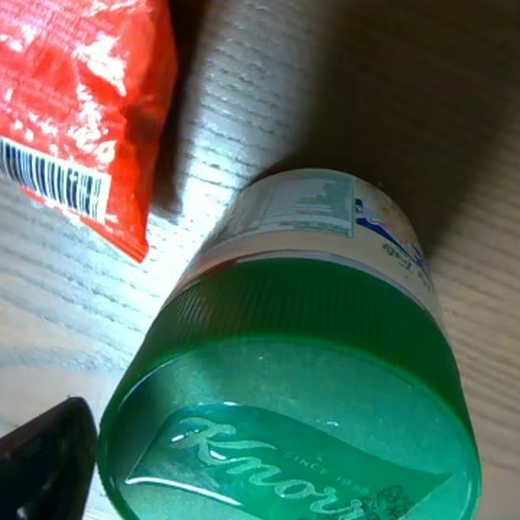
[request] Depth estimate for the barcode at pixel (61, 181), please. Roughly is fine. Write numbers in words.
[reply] Twelve centimetres
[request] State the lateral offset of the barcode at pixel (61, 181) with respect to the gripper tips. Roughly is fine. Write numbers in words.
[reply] Left: six centimetres
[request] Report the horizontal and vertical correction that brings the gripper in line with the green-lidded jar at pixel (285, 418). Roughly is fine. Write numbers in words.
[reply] Left: zero centimetres, up: two centimetres
